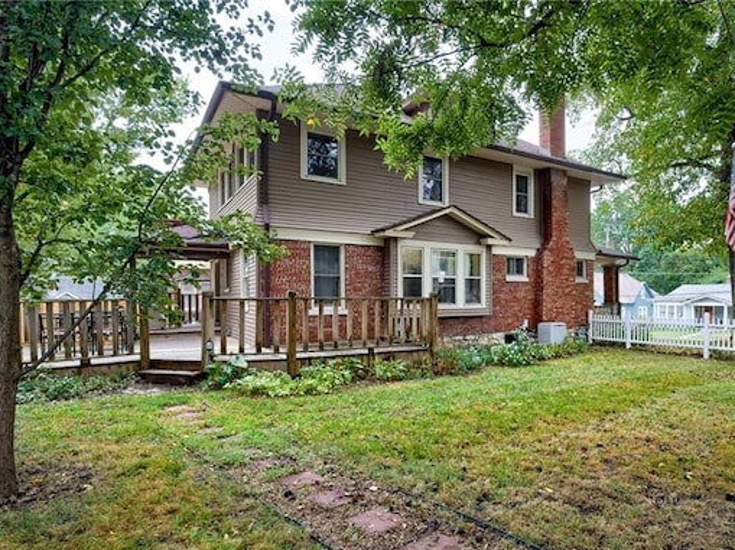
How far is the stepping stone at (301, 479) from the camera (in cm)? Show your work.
Opposite edges: (280, 483), (320, 476)
Actual span ≈ 32.1 cm
Span in pixels = √((320 − 280)² + (483 − 476)²) = 41 px
Focal length ≈ 460 px
Distance from the camera = focal length × actual span ÷ span in pixels = 460 × 32.1 ÷ 41 = 360.1 cm
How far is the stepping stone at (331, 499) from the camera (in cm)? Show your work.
Opposite edges: (312, 499), (351, 499)
Actual span ≈ 28.0 cm
Span in pixels = 351 − 312 = 39 px
Distance from the camera = focal length × actual span ÷ span in pixels = 460 × 28.0 ÷ 39 = 330.3 cm
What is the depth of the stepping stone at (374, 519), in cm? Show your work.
Opposite edges: (357, 528), (397, 515)
Actual span ≈ 27.2 cm
Span in pixels = √((397 − 357)² + (528 − 515)²) = 42 px
Distance from the camera = focal length × actual span ÷ span in pixels = 460 × 27.2 ÷ 42 = 297.9 cm
